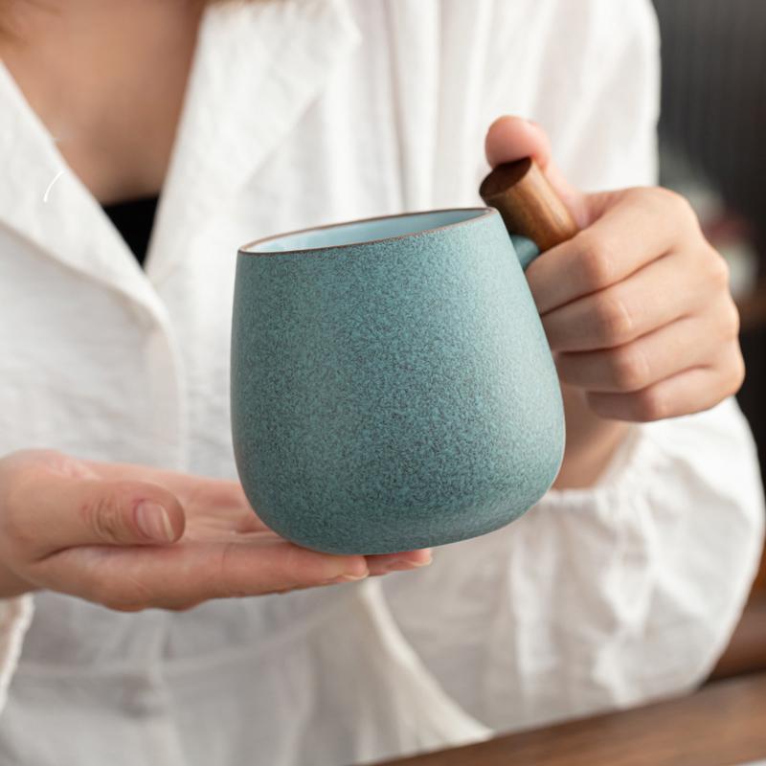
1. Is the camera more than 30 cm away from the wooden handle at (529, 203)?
yes
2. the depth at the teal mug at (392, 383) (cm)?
43.7 cm
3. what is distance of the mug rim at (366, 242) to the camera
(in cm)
43.5 cm
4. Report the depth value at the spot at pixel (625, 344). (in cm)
52.3 cm
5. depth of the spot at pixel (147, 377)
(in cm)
66.4 cm
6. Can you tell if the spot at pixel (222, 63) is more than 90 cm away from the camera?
no
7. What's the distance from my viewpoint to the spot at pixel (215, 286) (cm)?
67.9 cm
